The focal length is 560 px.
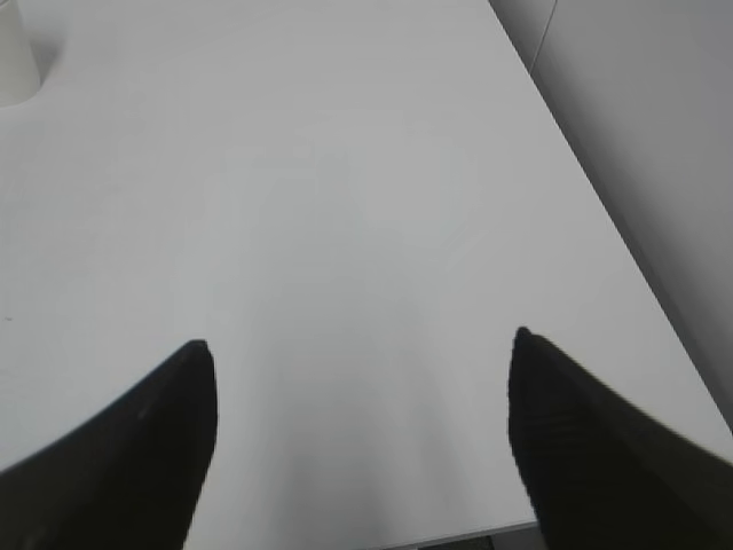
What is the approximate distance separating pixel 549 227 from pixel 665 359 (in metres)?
0.120

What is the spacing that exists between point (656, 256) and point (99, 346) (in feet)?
1.375

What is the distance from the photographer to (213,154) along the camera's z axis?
457 mm

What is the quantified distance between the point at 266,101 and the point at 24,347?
27.7 centimetres

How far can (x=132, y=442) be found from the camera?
81 millimetres

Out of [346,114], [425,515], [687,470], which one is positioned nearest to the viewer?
[687,470]

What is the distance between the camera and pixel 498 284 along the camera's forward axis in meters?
0.389

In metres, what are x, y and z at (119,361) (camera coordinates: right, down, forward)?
(-0.148, 0.064, 0.337)

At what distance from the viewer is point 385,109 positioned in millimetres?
505

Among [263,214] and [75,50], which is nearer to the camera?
[263,214]

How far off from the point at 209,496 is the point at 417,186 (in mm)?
265

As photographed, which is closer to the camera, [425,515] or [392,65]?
[425,515]

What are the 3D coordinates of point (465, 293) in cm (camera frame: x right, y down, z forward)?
(6.6, 2.7, 38.3)

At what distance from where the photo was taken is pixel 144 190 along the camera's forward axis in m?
0.427

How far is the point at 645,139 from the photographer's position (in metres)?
0.462

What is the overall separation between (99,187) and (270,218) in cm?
13.2

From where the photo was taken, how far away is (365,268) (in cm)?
39.1

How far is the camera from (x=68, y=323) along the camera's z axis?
35.1 cm

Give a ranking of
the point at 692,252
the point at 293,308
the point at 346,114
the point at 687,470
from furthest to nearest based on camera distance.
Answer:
the point at 346,114, the point at 692,252, the point at 293,308, the point at 687,470

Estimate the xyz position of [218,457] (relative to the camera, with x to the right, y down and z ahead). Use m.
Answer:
(-0.081, 0.110, 0.305)

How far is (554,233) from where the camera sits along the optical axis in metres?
0.422

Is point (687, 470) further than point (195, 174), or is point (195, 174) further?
point (195, 174)

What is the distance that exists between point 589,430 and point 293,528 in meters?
0.238
